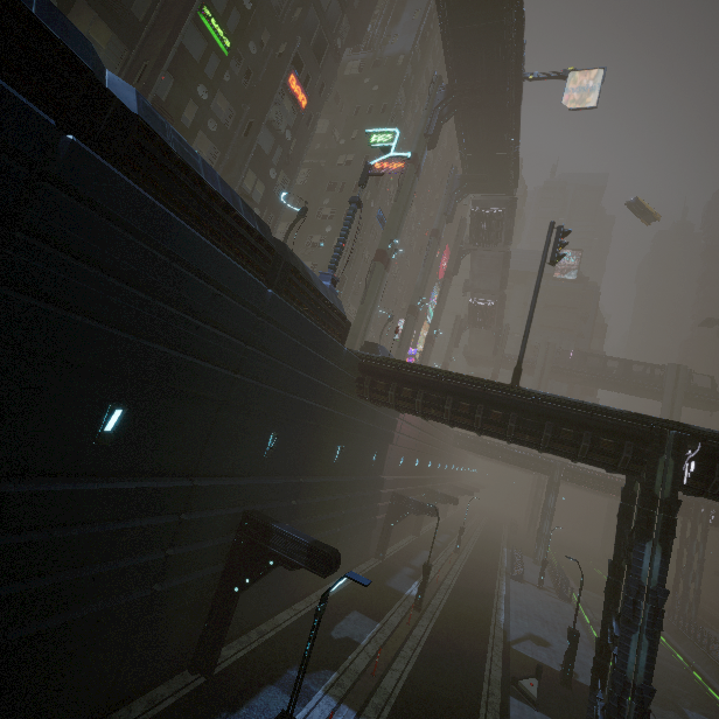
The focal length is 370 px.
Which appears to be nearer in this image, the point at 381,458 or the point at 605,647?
the point at 605,647

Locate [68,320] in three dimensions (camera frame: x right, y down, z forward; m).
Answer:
(-5.32, -0.72, 6.85)

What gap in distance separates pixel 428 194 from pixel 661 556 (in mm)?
50800

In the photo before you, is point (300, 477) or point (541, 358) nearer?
point (300, 477)

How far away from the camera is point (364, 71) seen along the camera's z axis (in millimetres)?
38682

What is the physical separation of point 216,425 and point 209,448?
0.70 meters

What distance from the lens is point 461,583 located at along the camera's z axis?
28.6 metres

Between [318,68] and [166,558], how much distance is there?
3018 cm

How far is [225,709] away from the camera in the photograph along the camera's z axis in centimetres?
1093

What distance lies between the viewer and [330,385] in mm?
16810

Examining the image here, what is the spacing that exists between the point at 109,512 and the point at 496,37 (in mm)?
35989

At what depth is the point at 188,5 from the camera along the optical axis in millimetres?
17152

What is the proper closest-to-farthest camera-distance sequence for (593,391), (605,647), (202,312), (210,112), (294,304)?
(202,312) < (294,304) < (605,647) < (210,112) < (593,391)

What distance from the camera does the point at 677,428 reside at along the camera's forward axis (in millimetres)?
13507

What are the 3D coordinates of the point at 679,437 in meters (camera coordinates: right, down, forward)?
(11.72, 2.84, 13.63)

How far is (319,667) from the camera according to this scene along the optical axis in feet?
45.9

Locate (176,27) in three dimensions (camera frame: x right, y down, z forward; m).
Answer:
(-8.35, -15.19, 16.89)

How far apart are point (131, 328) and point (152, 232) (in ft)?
6.81

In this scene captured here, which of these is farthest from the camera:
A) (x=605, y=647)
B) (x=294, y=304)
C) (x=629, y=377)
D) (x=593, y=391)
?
(x=593, y=391)

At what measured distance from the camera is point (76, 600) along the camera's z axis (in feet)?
26.7

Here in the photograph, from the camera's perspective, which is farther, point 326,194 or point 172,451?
point 326,194

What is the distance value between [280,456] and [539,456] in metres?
40.5

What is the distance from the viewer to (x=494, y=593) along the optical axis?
28.5 meters
